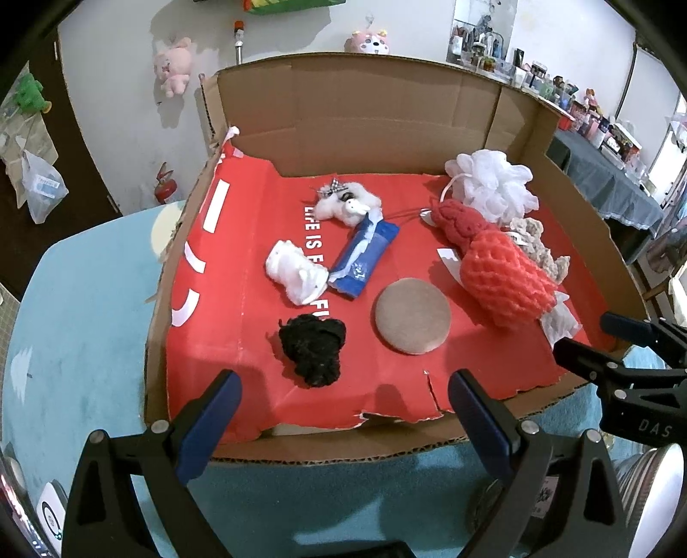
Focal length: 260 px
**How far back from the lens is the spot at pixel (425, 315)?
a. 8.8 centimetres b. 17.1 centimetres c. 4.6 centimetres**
b

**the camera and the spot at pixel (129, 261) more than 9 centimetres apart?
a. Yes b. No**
a

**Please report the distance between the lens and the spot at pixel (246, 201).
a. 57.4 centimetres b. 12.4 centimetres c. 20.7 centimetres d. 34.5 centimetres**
c

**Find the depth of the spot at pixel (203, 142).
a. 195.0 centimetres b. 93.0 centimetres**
b

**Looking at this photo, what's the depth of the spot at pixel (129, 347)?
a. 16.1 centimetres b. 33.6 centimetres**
a

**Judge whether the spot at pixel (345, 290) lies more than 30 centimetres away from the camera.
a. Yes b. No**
b

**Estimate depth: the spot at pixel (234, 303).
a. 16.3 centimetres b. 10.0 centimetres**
a

